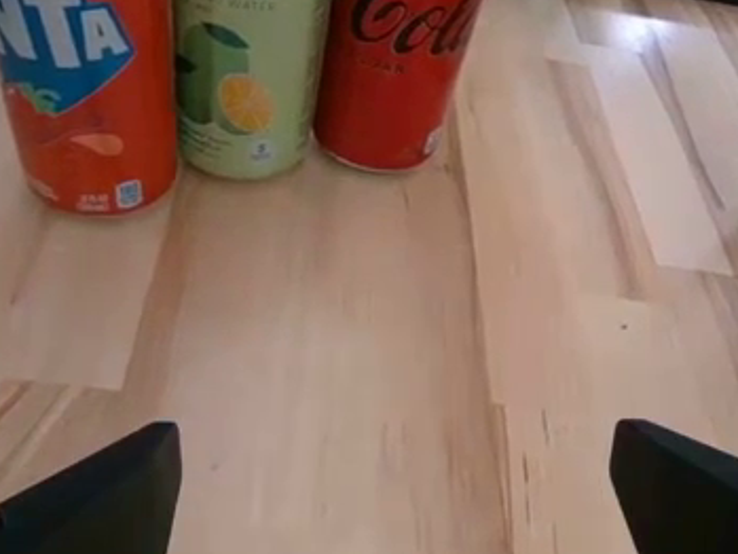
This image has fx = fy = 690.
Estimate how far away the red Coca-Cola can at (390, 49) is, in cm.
30.2
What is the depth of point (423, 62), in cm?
29.0
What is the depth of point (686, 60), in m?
0.472
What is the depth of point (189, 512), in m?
0.223
